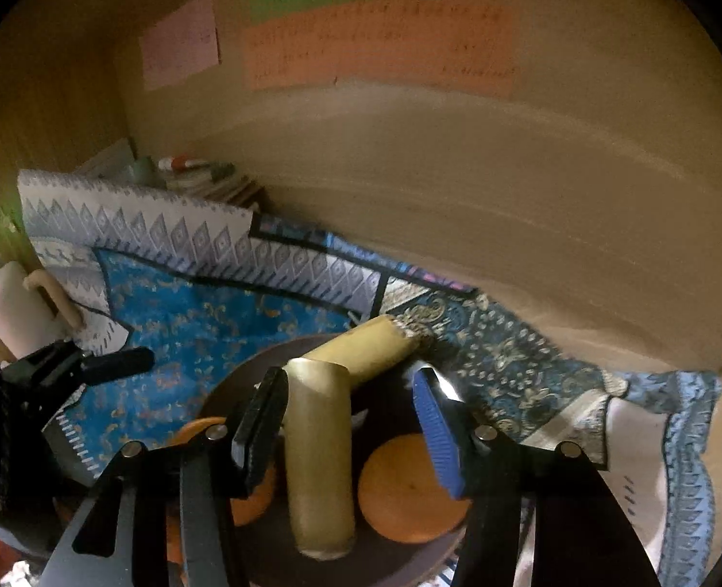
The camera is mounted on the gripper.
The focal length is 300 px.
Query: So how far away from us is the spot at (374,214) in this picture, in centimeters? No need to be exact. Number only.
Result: 23
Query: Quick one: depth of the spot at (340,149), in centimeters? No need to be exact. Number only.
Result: 21
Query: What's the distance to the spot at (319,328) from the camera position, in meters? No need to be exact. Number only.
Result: 0.26
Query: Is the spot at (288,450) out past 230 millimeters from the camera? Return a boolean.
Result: False
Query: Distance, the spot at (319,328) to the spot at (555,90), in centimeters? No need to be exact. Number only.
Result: 26
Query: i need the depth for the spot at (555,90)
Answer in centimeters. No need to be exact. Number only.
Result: 12
